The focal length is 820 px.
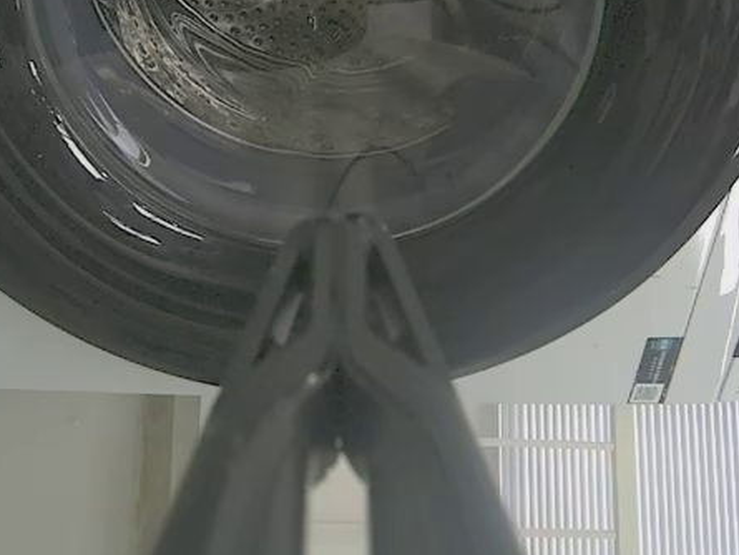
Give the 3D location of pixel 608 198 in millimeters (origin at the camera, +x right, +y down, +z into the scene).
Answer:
(133, -45, 457)

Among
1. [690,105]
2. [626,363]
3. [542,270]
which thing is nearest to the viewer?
[690,105]

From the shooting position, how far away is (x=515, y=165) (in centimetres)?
47.3

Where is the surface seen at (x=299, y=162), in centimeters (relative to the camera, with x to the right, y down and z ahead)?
(-4.6, -7.5, 52.4)

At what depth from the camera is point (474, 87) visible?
473 mm

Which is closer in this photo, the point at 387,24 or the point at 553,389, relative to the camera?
the point at 387,24

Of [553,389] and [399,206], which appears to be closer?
[399,206]

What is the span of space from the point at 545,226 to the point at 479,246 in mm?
41

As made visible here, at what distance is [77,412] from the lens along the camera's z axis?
1.40 metres

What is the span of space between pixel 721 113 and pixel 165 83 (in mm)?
325

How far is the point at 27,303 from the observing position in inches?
19.79

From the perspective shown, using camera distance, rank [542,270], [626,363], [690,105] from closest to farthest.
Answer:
[690,105]
[542,270]
[626,363]

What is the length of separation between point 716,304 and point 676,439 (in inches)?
53.63

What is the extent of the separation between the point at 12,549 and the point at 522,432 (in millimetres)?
1056

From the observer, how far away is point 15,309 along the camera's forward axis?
22.32 inches

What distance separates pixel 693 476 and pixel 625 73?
156.9 centimetres

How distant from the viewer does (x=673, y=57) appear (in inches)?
16.02

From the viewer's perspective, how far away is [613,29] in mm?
413

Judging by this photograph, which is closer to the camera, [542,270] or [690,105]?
[690,105]

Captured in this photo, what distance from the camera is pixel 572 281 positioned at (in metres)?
0.48

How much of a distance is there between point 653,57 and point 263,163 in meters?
0.25

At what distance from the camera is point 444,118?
0.49 meters

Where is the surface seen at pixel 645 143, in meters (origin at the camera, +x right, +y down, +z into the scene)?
(0.147, -0.072, 0.436)
